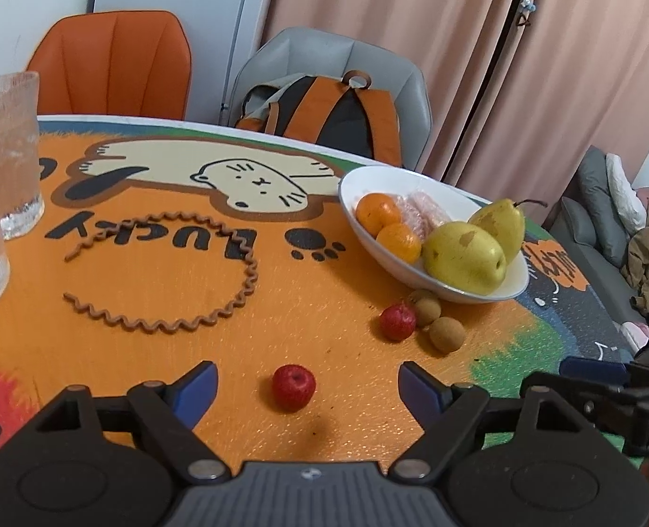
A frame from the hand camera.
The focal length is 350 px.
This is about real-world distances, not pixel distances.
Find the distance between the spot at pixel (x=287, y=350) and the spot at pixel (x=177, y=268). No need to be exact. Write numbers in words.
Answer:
ten centimetres
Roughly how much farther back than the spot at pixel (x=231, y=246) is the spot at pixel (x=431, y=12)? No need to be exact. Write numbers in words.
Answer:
eighty-eight centimetres
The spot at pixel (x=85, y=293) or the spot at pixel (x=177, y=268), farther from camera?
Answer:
the spot at pixel (x=177, y=268)
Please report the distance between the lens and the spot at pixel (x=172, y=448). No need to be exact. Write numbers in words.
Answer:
six centimetres
